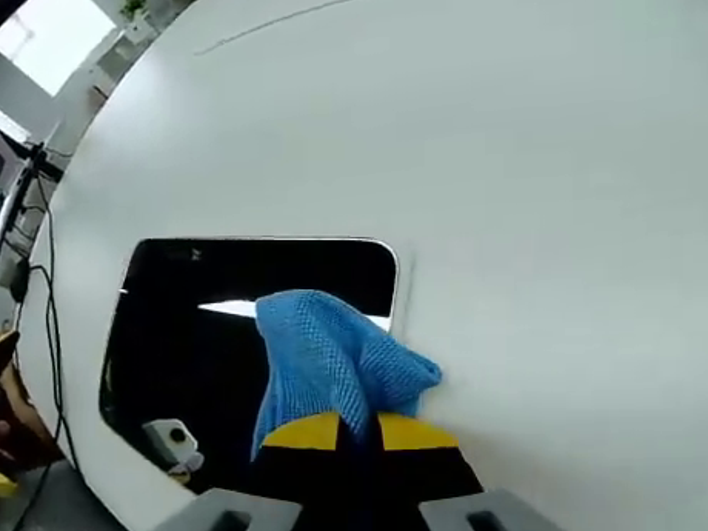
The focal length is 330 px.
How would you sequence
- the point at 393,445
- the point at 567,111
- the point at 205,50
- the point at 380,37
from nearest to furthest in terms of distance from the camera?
the point at 393,445 < the point at 567,111 < the point at 380,37 < the point at 205,50

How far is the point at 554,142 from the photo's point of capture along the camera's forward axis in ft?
0.490

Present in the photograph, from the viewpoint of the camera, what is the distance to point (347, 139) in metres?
0.198

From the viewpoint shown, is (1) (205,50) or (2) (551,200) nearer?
(2) (551,200)

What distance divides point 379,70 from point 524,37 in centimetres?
12.7

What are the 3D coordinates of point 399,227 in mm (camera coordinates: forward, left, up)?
(162, -23, 19)

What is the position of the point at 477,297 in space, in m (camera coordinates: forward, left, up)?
(0.137, -0.055, -0.014)

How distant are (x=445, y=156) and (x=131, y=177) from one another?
0.337 m

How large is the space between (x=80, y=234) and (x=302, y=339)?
0.399 m

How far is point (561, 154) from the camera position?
0.146 meters

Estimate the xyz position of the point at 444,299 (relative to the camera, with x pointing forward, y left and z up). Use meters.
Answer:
(0.142, -0.040, -0.015)

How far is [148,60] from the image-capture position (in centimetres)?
55.9

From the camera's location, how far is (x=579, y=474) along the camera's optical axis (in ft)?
0.303

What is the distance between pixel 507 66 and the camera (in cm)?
18.0

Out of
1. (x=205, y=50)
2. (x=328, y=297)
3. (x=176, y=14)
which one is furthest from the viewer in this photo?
(x=176, y=14)

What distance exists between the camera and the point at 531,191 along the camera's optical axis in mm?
145

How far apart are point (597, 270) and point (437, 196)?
0.090 meters

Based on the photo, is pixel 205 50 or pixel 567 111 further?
pixel 205 50

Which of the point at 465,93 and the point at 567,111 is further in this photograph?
the point at 465,93

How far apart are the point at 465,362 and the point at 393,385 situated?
0.039 m

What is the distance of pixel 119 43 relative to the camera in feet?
7.861

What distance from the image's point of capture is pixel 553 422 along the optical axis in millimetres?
106

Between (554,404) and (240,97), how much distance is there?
0.336 meters
